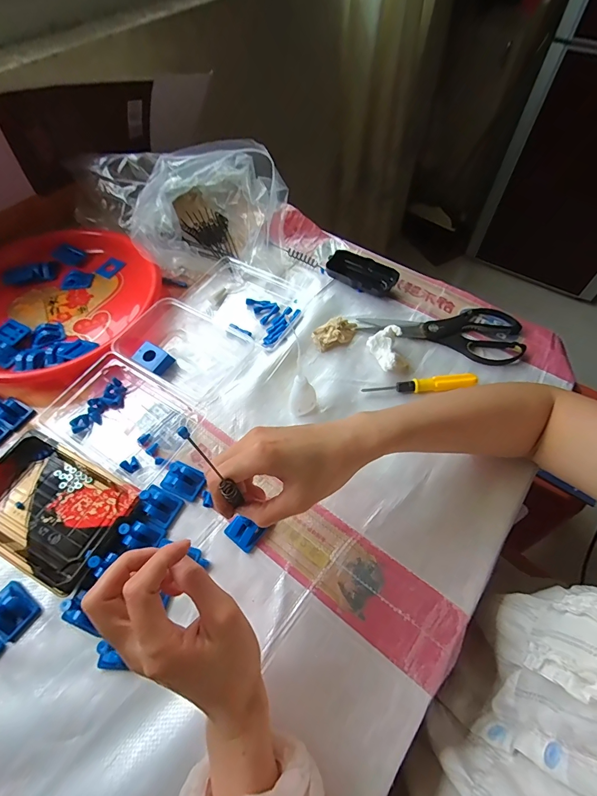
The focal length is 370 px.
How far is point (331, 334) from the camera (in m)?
0.496
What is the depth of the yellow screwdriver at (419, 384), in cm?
46.6
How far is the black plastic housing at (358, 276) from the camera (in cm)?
56.9
